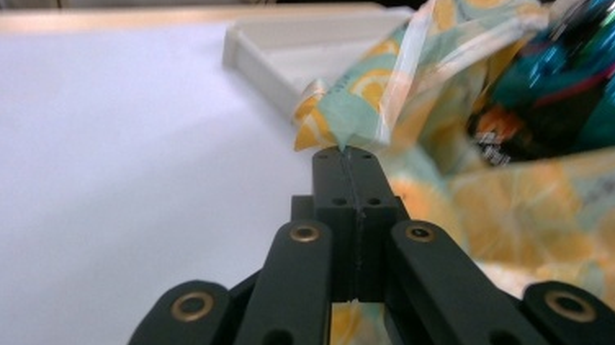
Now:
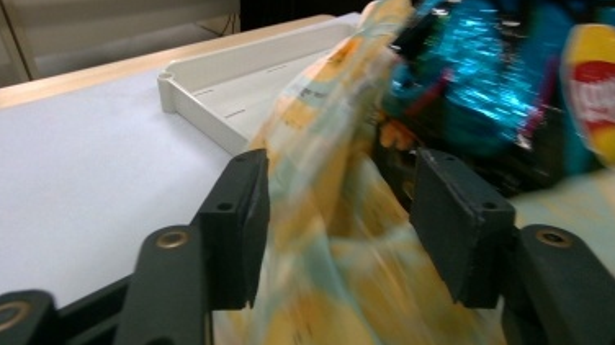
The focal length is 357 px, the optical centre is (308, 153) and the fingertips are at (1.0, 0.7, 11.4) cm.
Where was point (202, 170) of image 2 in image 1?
[259, 128]
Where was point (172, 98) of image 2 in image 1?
[235, 54]
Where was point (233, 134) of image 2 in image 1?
[295, 99]
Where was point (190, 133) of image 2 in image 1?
[250, 91]
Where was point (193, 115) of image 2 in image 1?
[257, 74]
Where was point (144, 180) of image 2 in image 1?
[206, 128]
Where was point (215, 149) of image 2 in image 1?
[272, 109]
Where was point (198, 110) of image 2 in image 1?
[265, 70]
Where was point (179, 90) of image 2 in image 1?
[247, 47]
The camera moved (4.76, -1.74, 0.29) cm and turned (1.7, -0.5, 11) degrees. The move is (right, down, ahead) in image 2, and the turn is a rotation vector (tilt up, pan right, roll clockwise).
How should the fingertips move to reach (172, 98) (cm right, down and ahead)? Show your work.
Match in image 1: (235, 54)
Lens distortion: small
With the camera's turn undone = (235, 54) rotated by (-1.7, 0.5, -11) degrees = (222, 81)
Disparity in x = 222 - 172 = 50 px
Pixels from centre = 222 - 308 = -86 px
Depth = (focal length × move right - pixels from centre × move ahead) / disparity = (357 × 4.76 - (-86) × 0.29) / 50 = (1699.32 - (-24.94)) / 50 = 1724.26 / 50 = 34.5 cm
Right of the camera = (x - centre x) × depth / focal length = (172 - 308) × 34.5 / 357 = -13.1 cm
Down from the camera = (y - centre y) × depth / focal length = (98 - 153) × 34.5 / 357 = -5.3 cm
From the fingertips = (right, down, depth) - fingertips = (-13.1, -5.3, 34.5) - (1.0, 0.7, 11.4) = (-14.1, -6.0, 23.1) cm
Between the fingers? no
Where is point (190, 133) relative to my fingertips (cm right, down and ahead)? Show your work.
Match in image 1: (250, 91)
Lens distortion: small
With the camera's turn undone = (250, 91) rotated by (-1.7, 0.5, -11) degrees = (244, 114)
Disparity in x = 244 - 190 = 54 px
Pixels from centre = 244 - 308 = -64 px
Depth = (focal length × move right - pixels from centre × move ahead) / disparity = (357 × 4.76 - (-64) × 0.29) / 54 = (1699.32 - (-18.56)) / 54 = 1717.88 / 54 = 31.8 cm
Right of the camera = (x - centre x) × depth / focal length = (190 - 308) × 31.8 / 357 = -10.5 cm
Down from the camera = (y - centre y) × depth / focal length = (133 - 153) × 31.8 / 357 = -1.8 cm
From the fingertips = (right, down, depth) - fingertips = (-10.5, -1.8, 31.8) - (1.0, 0.7, 11.4) = (-11.5, -2.5, 20.4) cm
Between the fingers? no
